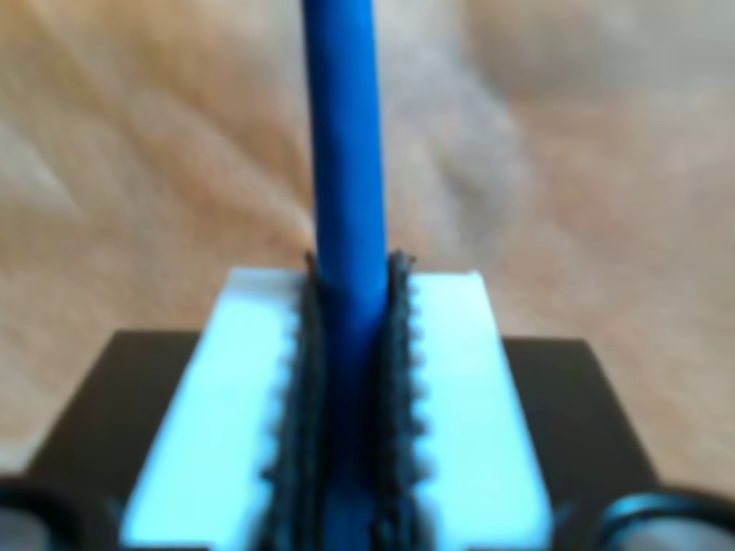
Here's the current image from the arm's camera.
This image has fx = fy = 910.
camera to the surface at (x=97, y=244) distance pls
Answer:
Somewhere near 175 mm.
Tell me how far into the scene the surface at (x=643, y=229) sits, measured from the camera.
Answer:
It's roughly 180 mm from the lens.
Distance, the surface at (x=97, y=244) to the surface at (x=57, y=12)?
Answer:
It comes to 43 mm.
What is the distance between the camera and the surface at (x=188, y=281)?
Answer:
Depth: 179 mm.
